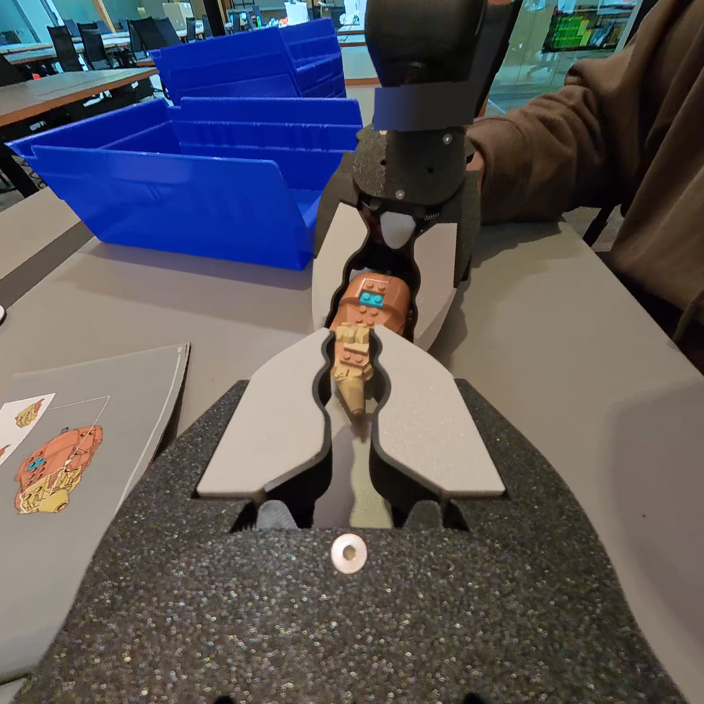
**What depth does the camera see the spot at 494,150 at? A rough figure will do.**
11 inches.

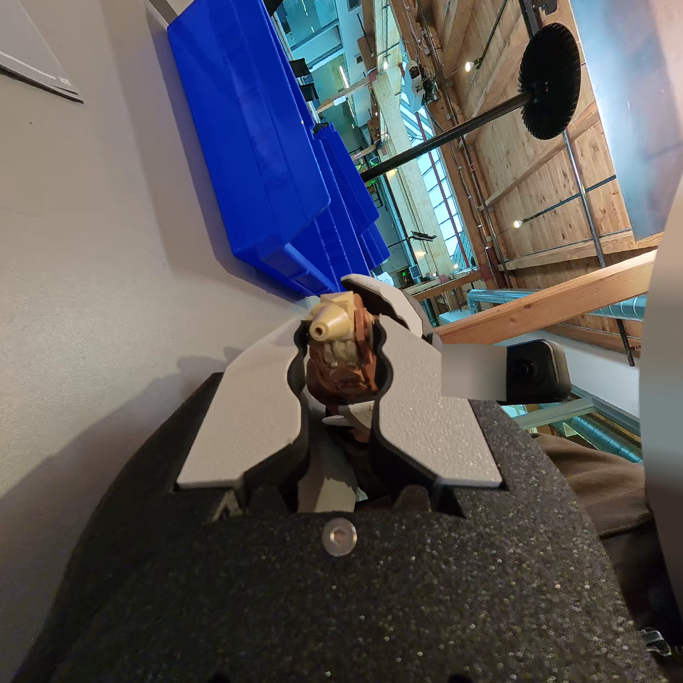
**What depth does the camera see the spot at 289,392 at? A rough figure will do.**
3 inches.

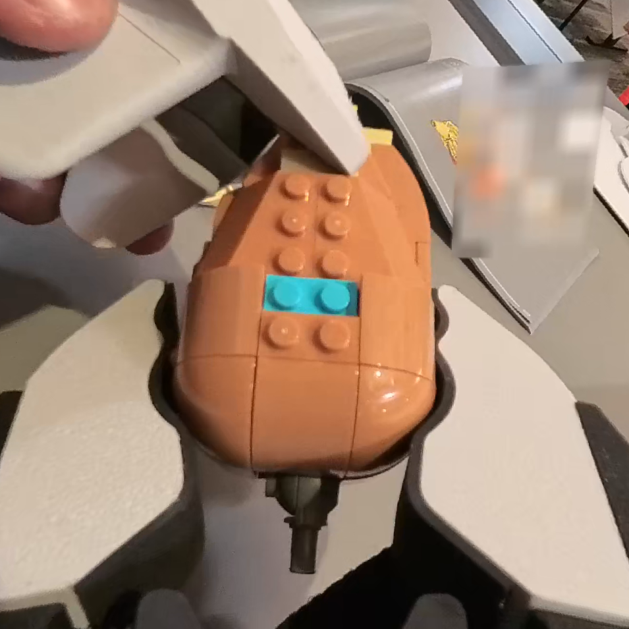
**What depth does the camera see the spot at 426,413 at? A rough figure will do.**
4 inches.

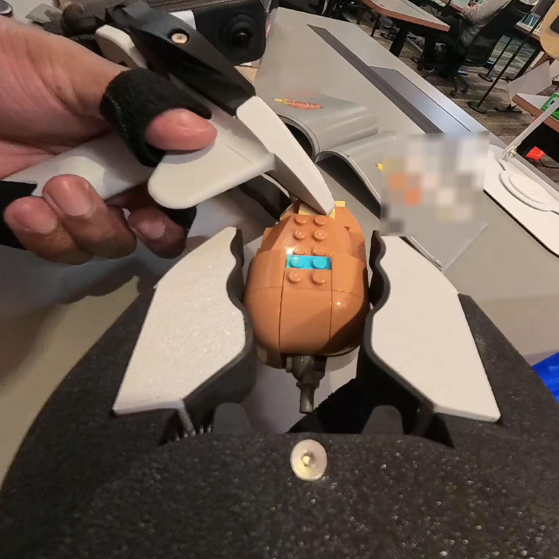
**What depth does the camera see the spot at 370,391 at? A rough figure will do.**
3 inches.

